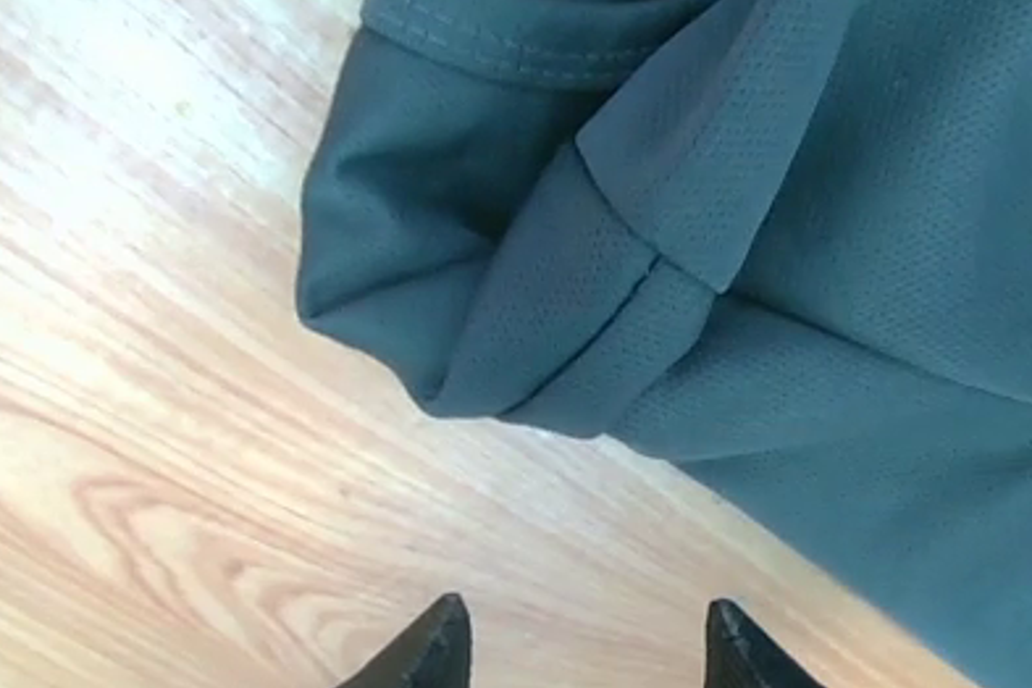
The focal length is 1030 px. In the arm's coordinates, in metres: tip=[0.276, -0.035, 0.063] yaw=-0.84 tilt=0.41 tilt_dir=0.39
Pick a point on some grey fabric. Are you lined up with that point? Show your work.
Grey fabric: at (951, 198)
Going straight down, the gripper lands at: (547, 465)
Error right in the image ≈ 0.061 m
Error up in the image ≈ 0.054 m
Image right, in the arm's axes = (cos(yaw), sin(yaw)) = (cos(-0.84), sin(-0.84)) = (0.667, -0.745)
Image up, in the arm's axes = (-sin(yaw), cos(yaw)) = (0.745, 0.667)
Move = error right × image right + error up × image up = 0.061 × (0.667, -0.745) + 0.054 × (0.745, 0.667) = (0.081, -0.009) m
Goal = tip + move = (0.276, -0.035) + (0.081, -0.009) = (0.357, -0.044) m
Length of the move = √(0.081² + (-0.009)²) = 0.081 m
Lined up (within 0.02 m)? 0.081 ≥ 0.02, so no
